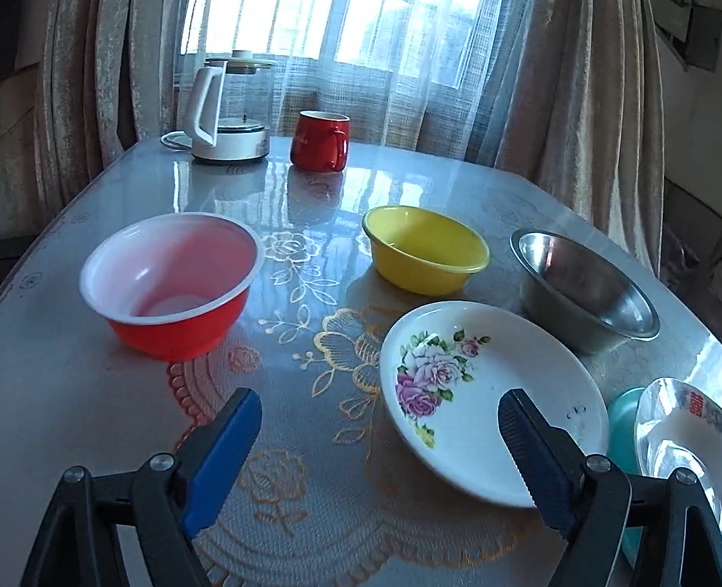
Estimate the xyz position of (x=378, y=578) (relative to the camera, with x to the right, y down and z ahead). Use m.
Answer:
(0.006, 0.117, 0.106)

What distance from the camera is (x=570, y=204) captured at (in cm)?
88.4

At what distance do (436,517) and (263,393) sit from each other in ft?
0.36

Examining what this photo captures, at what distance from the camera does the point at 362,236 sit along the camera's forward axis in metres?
0.34

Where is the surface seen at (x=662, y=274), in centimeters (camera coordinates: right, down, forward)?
(184.4, -12.3, 150.4)

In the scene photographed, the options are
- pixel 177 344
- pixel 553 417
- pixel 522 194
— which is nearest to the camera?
pixel 177 344

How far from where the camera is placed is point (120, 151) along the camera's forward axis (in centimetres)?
66.6

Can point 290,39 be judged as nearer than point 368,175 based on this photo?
No

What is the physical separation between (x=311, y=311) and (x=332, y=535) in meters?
0.15

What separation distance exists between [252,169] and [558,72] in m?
0.97

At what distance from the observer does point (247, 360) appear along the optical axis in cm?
19.2

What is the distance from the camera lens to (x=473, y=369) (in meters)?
0.21

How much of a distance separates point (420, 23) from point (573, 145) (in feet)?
1.91

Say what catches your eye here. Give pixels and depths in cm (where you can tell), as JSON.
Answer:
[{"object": "table", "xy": [325, 531], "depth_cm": 12.1}, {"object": "yellow bowl", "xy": [425, 249]}, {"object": "red mug", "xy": [321, 140], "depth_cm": 45.2}, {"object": "white kettle", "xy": [226, 116], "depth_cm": 46.5}, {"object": "steel bowl", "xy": [585, 291], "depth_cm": 31.2}]

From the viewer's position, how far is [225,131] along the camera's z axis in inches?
17.21

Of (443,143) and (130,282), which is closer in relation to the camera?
(130,282)

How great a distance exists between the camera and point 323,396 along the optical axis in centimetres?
18.2

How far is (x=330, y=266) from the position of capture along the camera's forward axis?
0.944ft
